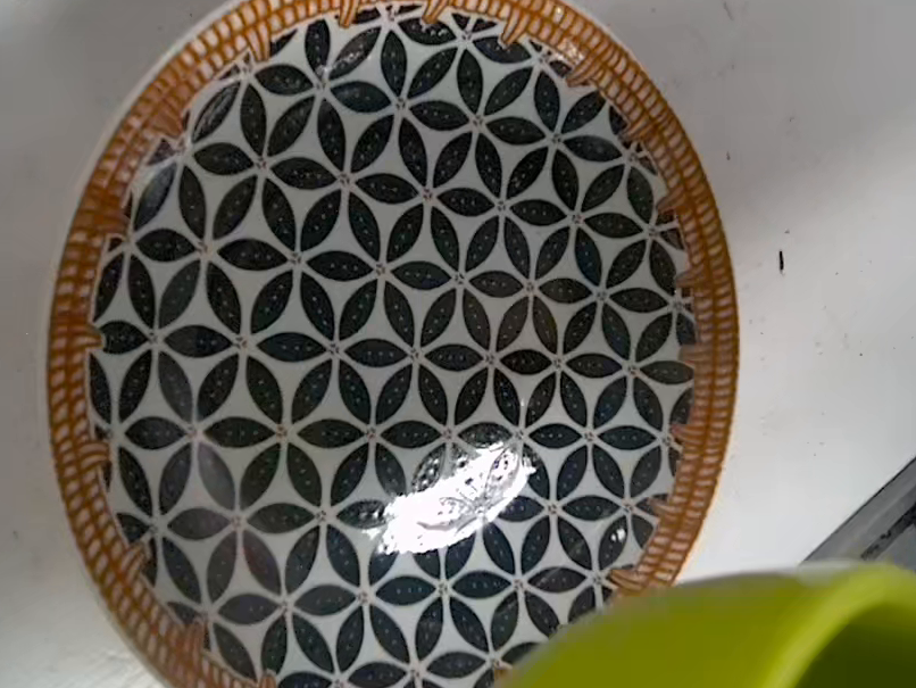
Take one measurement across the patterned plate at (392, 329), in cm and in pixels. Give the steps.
Physical size ≈ 19.7 cm
Edge pixels: (84, 558), (681, 128)
Apparent size = √((681 − 84)² + (558 − 128)²) = 736 px
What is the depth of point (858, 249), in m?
0.37
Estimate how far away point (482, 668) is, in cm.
23.1
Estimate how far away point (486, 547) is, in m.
0.25
